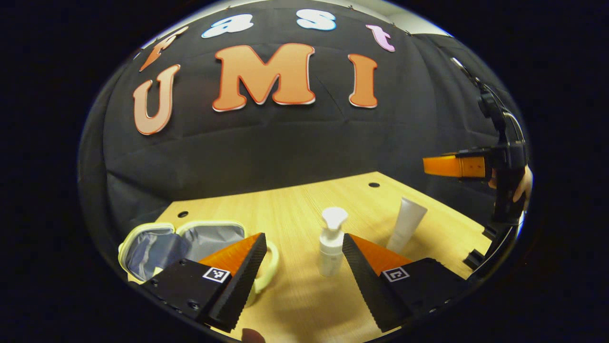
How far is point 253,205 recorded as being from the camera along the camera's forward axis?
0.56m

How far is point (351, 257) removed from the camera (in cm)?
11.1

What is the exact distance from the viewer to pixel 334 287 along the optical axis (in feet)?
0.71

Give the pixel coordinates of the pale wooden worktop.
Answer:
(295, 205)

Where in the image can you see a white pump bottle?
[330, 242]

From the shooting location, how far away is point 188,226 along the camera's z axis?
1.090ft

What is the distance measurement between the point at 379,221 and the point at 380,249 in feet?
1.21

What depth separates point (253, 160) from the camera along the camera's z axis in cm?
54.0

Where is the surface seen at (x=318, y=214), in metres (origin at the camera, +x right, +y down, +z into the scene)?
(0.048, 0.150, 0.488)

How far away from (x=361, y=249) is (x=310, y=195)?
0.51 metres

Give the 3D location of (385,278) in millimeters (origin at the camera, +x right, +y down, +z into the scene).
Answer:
(47, 68, 58)

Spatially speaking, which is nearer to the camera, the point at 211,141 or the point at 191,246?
the point at 191,246

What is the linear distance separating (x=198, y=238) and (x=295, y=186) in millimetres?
473

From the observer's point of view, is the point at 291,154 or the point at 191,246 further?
the point at 291,154

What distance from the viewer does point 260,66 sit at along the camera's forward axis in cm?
35.0

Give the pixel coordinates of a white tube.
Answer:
(407, 224)

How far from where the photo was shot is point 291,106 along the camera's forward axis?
451mm

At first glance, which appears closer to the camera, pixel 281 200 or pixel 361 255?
pixel 361 255

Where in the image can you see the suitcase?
(182, 245)

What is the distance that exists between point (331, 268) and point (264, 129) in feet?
1.58

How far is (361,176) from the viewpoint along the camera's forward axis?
752 mm
